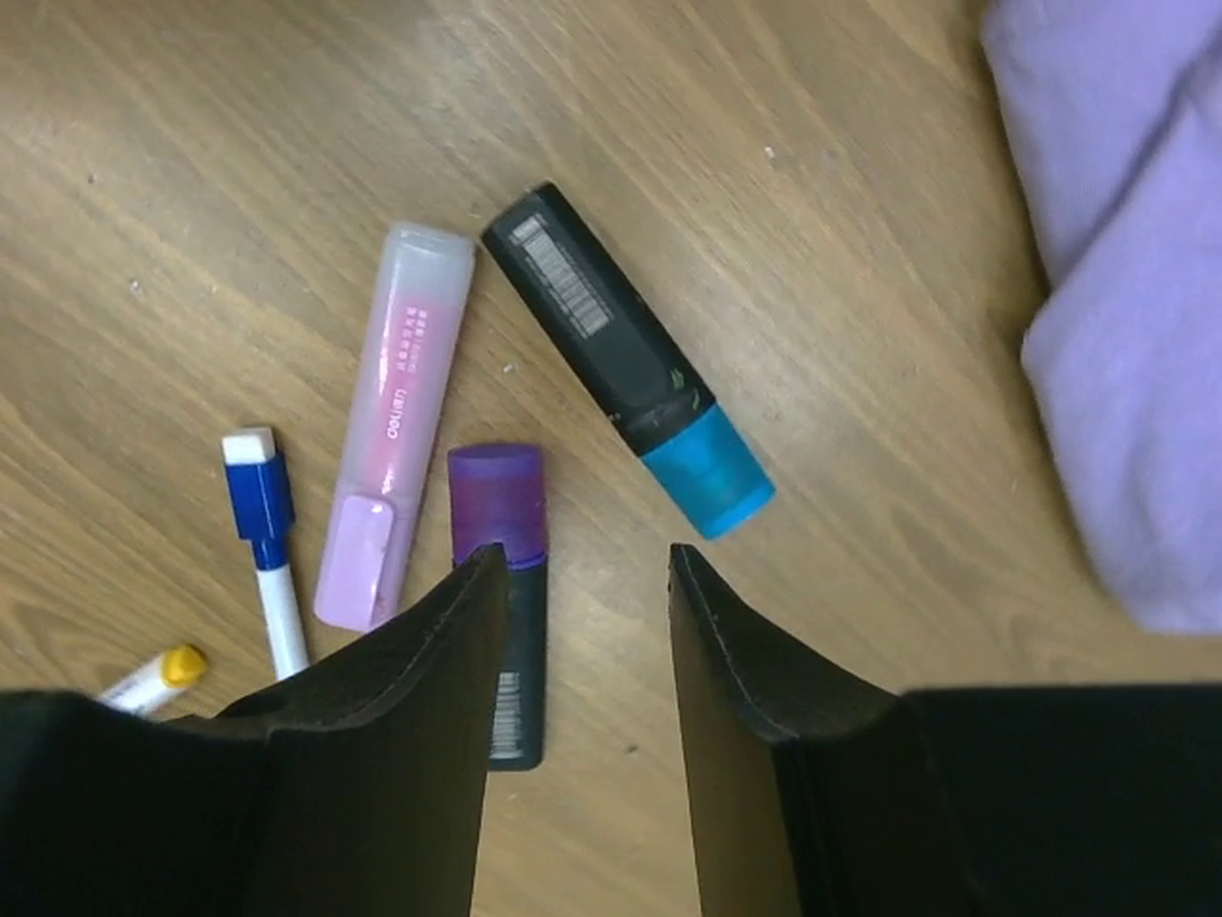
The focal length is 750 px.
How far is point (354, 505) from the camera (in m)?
0.206
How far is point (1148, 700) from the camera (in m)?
0.033
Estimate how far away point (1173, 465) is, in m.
0.190
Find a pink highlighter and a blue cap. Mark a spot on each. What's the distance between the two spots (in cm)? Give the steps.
Pink highlighter: pixel (422, 291), depth ≈ 19.3 cm
Blue cap: pixel (707, 467), depth ≈ 20.2 cm
Gap in the image plane ≈ 8.7 cm
Depth gap = 20.2 - 19.3 = 0.9 cm
Distance = sqrt(gap in the image plane^2 + depth gap^2) = sqrt(8.7^2 + 0.9^2) = 8.7 cm
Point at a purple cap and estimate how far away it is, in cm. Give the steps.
Pixel: (493, 476)
Edge pixels: (450, 508), (542, 503)
Size in pixels = sqrt((542 - 450)^2 + (508 - 503)^2) = 92 px
True size ≈ 2.5 cm
Depth = focal length * true size / size in pixels = 750 * 2.5 / 92 = 20.4 cm
